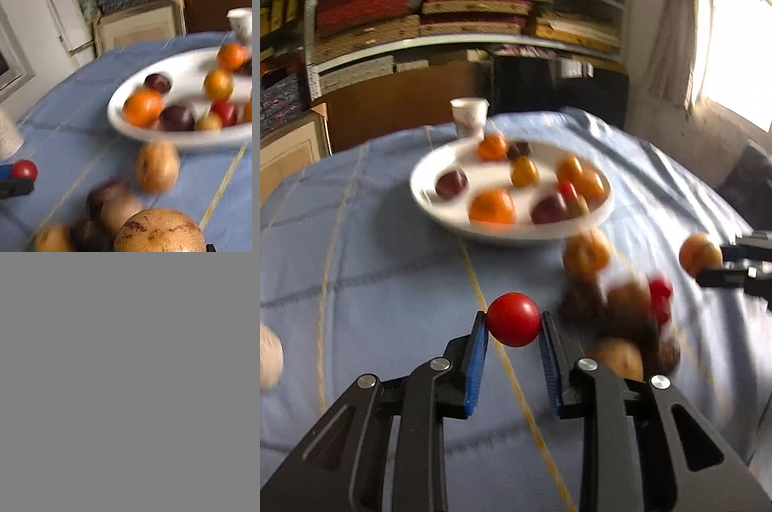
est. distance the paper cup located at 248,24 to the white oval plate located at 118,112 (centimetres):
30.7
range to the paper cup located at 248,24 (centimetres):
40.3
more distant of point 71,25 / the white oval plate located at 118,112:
point 71,25
